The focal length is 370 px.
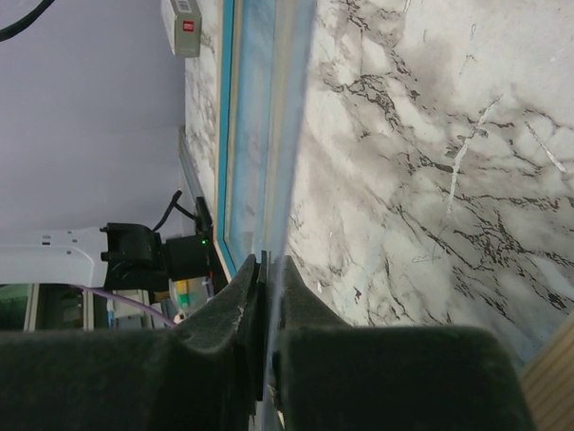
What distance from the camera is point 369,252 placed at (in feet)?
0.610

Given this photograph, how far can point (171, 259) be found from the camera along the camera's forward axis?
51.4 centimetres

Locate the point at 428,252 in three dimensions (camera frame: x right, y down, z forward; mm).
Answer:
(57, 15, 148)

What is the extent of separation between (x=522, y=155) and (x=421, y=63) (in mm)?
53

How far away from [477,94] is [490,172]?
0.084 ft

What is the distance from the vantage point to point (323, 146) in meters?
0.216

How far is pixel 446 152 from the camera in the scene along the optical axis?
13.2 centimetres

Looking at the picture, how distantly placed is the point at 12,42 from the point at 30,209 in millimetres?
315

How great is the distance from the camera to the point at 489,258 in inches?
4.82

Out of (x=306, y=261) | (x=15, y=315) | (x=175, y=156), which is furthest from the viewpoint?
(x=15, y=315)

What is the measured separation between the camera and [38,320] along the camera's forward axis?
7.634 feet

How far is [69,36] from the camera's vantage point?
556 mm

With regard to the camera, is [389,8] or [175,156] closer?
[389,8]

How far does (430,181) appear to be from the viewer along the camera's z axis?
5.61 inches

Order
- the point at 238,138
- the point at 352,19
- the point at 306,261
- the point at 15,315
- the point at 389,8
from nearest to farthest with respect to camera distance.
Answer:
the point at 389,8 < the point at 352,19 < the point at 306,261 < the point at 238,138 < the point at 15,315

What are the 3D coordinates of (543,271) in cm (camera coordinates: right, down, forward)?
(7.4, 1.6, 10.6)

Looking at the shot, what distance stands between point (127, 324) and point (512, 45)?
2.583 meters

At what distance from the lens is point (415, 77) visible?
0.142 meters

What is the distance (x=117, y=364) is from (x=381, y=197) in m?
0.152

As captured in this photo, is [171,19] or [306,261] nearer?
[306,261]

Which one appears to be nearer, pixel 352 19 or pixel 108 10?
pixel 352 19

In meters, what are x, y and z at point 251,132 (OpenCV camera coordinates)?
(-0.030, -0.072, 0.321)

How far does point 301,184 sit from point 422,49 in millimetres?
128
